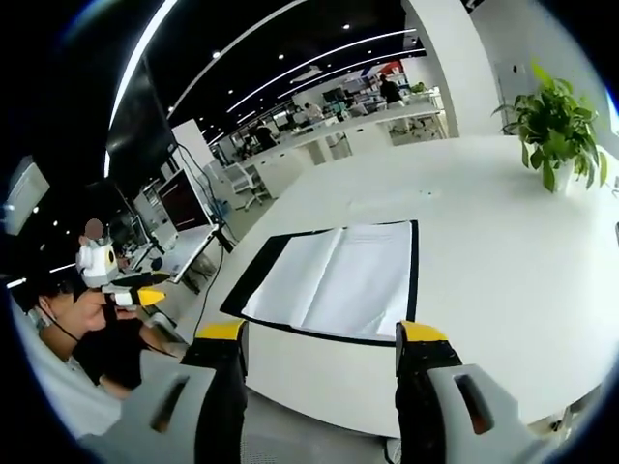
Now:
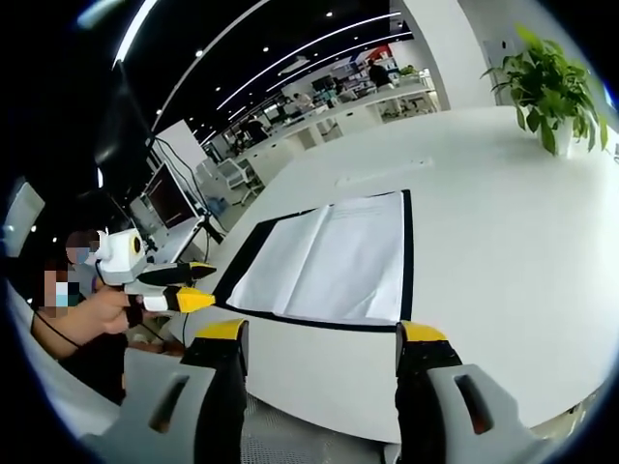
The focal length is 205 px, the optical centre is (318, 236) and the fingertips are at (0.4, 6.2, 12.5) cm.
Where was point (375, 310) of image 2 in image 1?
[385, 328]
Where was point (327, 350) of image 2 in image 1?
[340, 360]
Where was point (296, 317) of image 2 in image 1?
[313, 331]
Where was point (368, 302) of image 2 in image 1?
[379, 321]
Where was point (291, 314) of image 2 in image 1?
[308, 328]
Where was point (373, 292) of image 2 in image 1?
[383, 312]
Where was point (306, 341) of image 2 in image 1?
[320, 352]
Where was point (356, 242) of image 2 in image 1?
[368, 266]
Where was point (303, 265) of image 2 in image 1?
[318, 284]
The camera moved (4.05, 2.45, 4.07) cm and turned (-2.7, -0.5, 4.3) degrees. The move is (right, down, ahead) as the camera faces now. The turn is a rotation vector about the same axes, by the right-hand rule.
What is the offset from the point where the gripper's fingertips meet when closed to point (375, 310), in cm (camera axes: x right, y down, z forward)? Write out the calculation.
Same point in image 1: (385, 328)
Lens distortion: too large to triangulate
Estimated depth ≈ 25.1 cm
Right of the camera ≈ 7.6 cm
Down from the camera ≈ 9.8 cm
Offset = (right, down, depth) − fingertips = (7.6, 9.8, 25.1) − (0.4, 6.2, 12.5) = (7.2, 3.6, 12.6) cm
Between the fingers? no
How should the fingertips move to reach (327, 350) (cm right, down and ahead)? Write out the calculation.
Same point in image 1: (340, 360)
Lens distortion: too large to triangulate
Estimated depth ≈ 24.9 cm
Right of the camera ≈ 1.3 cm
Down from the camera ≈ 15.6 cm
Offset = (right, down, depth) − fingertips = (1.3, 15.6, 24.9) − (0.4, 6.2, 12.5) = (0.9, 9.4, 12.4) cm
Between the fingers? no
